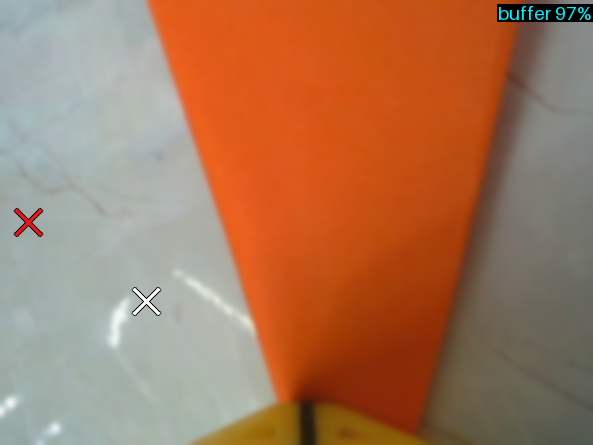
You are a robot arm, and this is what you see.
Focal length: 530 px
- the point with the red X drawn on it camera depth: 13.2 centimetres.
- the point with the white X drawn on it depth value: 11.3 centimetres.
